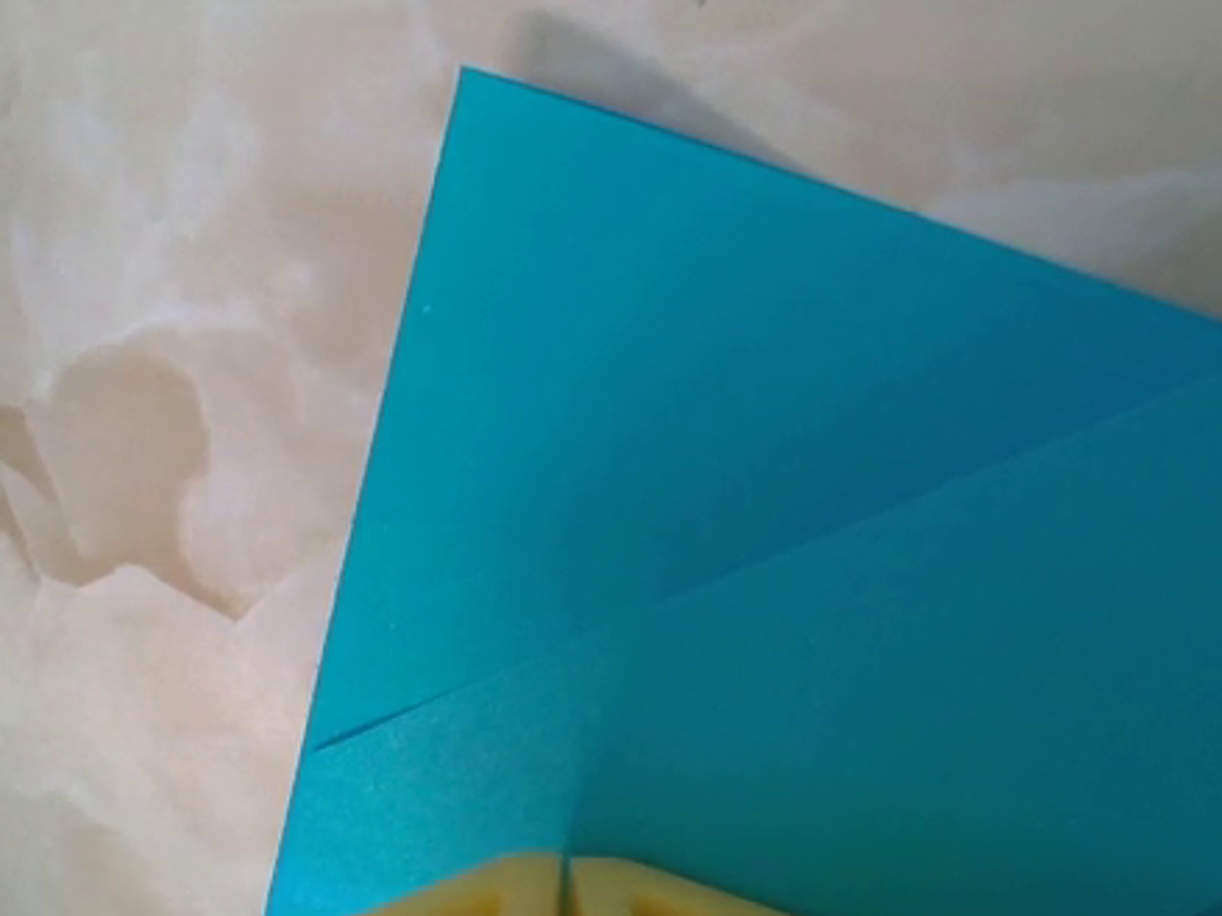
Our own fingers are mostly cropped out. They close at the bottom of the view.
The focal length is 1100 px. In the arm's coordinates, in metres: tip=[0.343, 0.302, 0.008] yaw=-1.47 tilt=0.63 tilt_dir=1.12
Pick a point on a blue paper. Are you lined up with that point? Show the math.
Blue paper: at (683, 354)
Spot straight below the gripper: (576, 904)
Error right in the picture ≈ 0.011 m
Error up in the picture ≈ 0.046 m
Picture right, in the arm's axes = (cos(yaw), sin(yaw)) = (cos(-1.47), sin(-1.47)) = (0.101, -0.995)
Picture up, in the arm's axes = (-sin(yaw), cos(yaw)) = (0.995, 0.101)
Move = error right × picture right + error up × picture up = 0.011 × (0.101, -0.995) + 0.046 × (0.995, 0.101) = (0.047, -0.006) m
New position = tip + move = (0.343, 0.302) + (0.047, -0.006) = (0.390, 0.296) m
Length of the move = √(0.047² + (-0.006)²) = 0.047 m
Lined up (within 0.02 m)? 0.047 ≥ 0.02, so no
